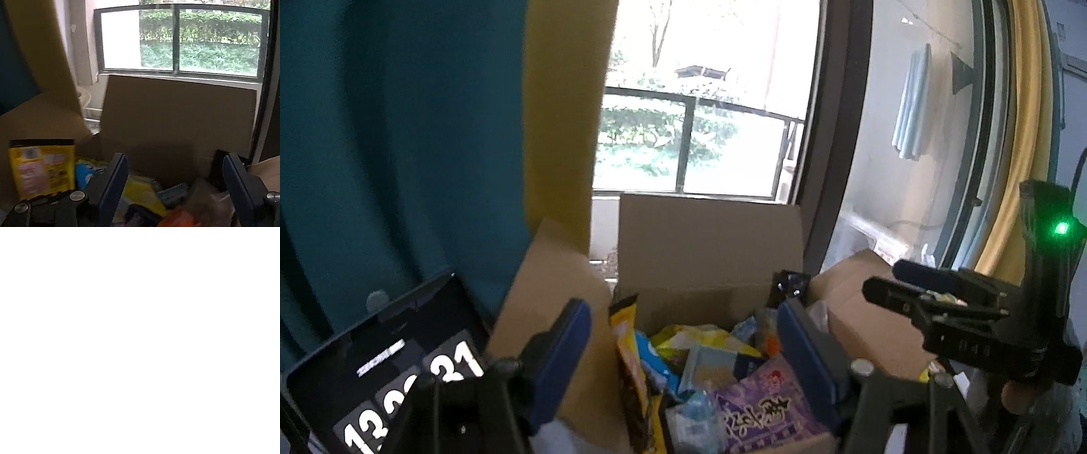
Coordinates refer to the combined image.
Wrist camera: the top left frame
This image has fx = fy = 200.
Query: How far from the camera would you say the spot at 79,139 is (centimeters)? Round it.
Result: Seen from the camera, the spot at 79,139 lies at a depth of 35 cm.
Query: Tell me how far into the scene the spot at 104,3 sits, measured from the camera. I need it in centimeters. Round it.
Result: The camera is separated from the spot at 104,3 by 162 cm.
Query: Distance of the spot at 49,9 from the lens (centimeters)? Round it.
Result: The camera sees the spot at 49,9 at a depth of 25 cm.
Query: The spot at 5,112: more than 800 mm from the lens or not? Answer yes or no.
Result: No.
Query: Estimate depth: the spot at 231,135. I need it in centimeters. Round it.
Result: The camera is separated from the spot at 231,135 by 27 cm.
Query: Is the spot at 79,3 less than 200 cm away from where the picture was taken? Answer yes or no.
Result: Yes.
